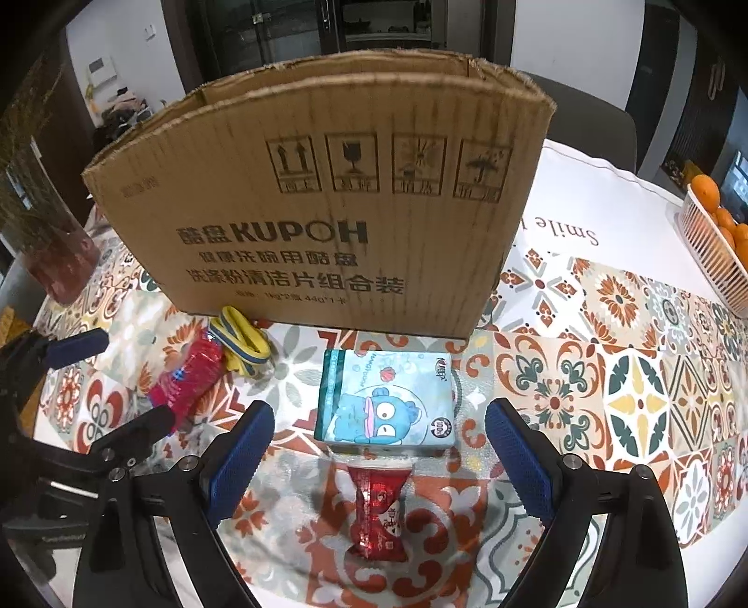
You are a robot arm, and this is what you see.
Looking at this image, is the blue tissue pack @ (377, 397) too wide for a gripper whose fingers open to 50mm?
Yes
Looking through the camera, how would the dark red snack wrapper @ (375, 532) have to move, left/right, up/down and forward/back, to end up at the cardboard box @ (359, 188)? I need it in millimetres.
Left by 5mm, up by 151mm, back by 22mm
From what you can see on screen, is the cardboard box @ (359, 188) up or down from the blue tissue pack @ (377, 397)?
Up
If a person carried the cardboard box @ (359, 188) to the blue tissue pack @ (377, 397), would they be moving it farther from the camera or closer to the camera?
Farther
